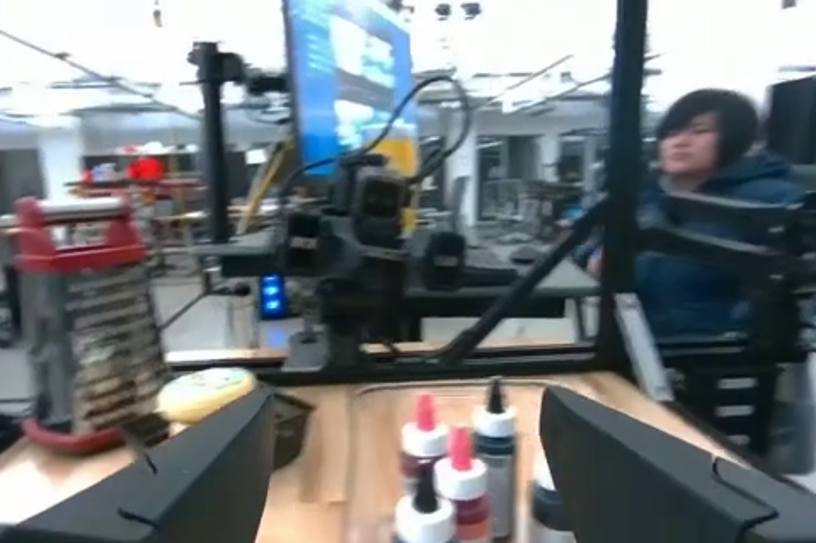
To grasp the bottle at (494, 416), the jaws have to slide right.
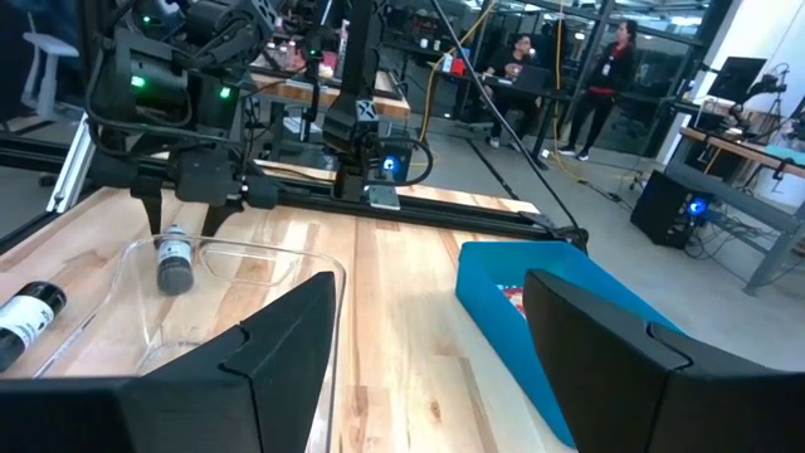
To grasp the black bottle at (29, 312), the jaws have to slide left.
